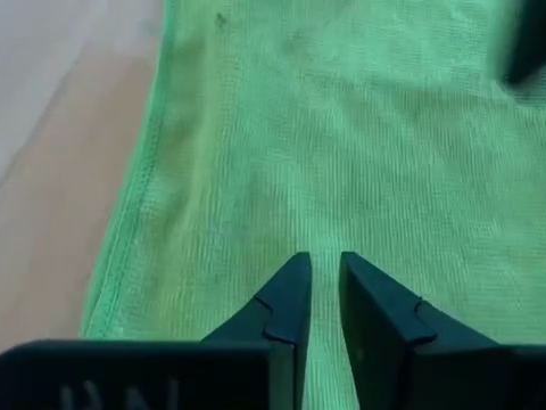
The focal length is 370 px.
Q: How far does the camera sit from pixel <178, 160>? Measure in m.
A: about 0.142 m
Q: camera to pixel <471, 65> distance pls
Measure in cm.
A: about 16.7 cm
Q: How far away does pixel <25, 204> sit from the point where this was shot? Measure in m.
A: about 0.132 m
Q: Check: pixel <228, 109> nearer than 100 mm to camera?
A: no
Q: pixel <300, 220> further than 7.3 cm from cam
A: yes
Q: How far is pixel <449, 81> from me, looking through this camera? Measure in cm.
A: about 16.3 cm
